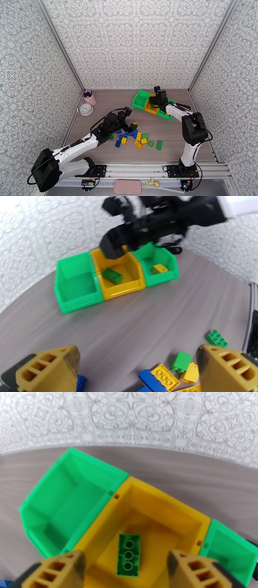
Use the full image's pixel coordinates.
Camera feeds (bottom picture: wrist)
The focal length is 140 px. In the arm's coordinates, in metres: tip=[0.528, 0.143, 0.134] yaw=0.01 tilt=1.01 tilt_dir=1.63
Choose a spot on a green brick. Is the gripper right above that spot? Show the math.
Green brick: pixel (129, 555)
Where the gripper would land: (134, 559)
Error right in the image ≈ -0.007 m
Error up in the image ≈ 0.008 m
Image right, in the arm's axes = (cos(yaw), sin(yaw)) = (cos(0.01), sin(0.01)) = (1.000, 0.010)
Image up, in the arm's axes = (-sin(yaw), cos(yaw)) = (-0.010, 1.000)
Move = error right × image right + error up × image up = -0.007 × (1.000, 0.010) + 0.008 × (-0.010, 1.000) = (-0.007, 0.008) m
Target = tip + move = (0.528, 0.143) + (-0.007, 0.008) = (0.521, 0.151) m
Length of the move = √((-0.007)² + 0.008²) = 0.011 m
Lined up (within 0.02 m)? 0.011 < 0.02, so yes
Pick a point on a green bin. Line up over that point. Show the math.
Green bin: pixel (74, 498)
Where the gripper would land: (134, 559)
Error right in the image ≈ -0.113 m
Error up in the image ≈ 0.110 m
Image right, in the arm's axes = (cos(yaw), sin(yaw)) = (cos(0.01), sin(0.01)) = (1.000, 0.010)
Image up, in the arm's axes = (-sin(yaw), cos(yaw)) = (-0.010, 1.000)
Move = error right × image right + error up × image up = -0.113 × (1.000, 0.010) + 0.110 × (-0.010, 1.000) = (-0.114, 0.109) m
Target = tip + move = (0.528, 0.143) + (-0.114, 0.109) = (0.414, 0.252) m
Length of the move = √((-0.114)² + 0.109²) = 0.158 m
Lined up before moving (within 0.02 m)? 0.158 ≥ 0.02, so no
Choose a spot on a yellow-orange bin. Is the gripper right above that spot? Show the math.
Yellow-orange bin: pixel (180, 521)
Where the gripper would land: (134, 559)
Error right in the image ≈ 0.064 m
Error up in the image ≈ 0.046 m
Image right, in the arm's axes = (cos(yaw), sin(yaw)) = (cos(0.01), sin(0.01)) = (1.000, 0.010)
Image up, in the arm's axes = (-sin(yaw), cos(yaw)) = (-0.010, 1.000)
Move = error right × image right + error up × image up = 0.064 × (1.000, 0.010) + 0.046 × (-0.010, 1.000) = (0.064, 0.047) m
Target = tip + move = (0.528, 0.143) + (0.064, 0.047) = (0.592, 0.190) m
Length of the move = √(0.064² + 0.047²) = 0.079 m
Lined up (within 0.02 m)? 0.079 ≥ 0.02, so no
